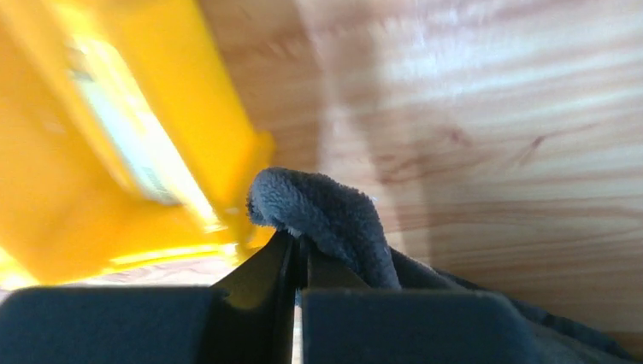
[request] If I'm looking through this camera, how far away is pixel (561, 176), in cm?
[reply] 18.9 cm.
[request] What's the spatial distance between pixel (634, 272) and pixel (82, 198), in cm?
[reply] 32.4 cm.
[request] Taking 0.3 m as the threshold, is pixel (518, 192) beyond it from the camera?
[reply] No.
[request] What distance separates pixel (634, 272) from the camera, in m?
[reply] 0.223 m.
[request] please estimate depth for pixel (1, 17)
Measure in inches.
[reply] 6.6 in.
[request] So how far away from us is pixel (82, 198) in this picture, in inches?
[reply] 7.9 in.
